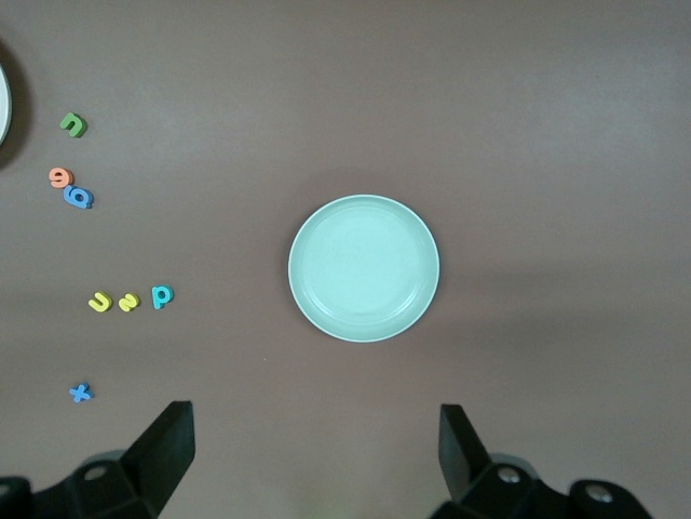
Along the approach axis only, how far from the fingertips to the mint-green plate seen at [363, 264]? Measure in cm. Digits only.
40.8
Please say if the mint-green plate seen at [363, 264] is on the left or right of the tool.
right
